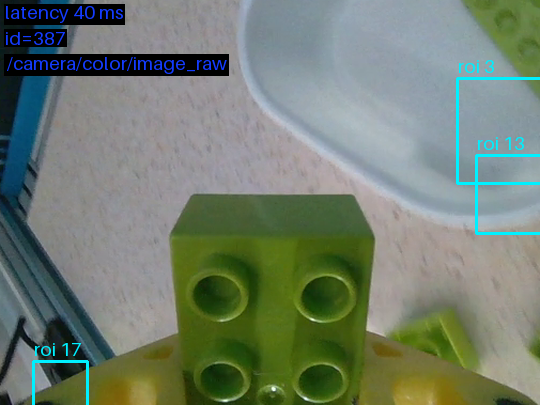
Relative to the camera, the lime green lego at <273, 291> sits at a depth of 0.067 metres.
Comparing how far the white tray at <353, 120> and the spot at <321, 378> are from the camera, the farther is the white tray at <353, 120>.
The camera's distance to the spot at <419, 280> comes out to 0.222 metres.
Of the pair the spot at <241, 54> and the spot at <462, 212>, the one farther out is the spot at <241, 54>.
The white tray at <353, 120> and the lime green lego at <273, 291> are 0.187 metres apart.
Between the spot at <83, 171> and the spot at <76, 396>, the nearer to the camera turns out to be the spot at <76, 396>.
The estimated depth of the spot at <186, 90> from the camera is 0.317 metres.
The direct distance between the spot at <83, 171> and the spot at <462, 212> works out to 0.368 metres.
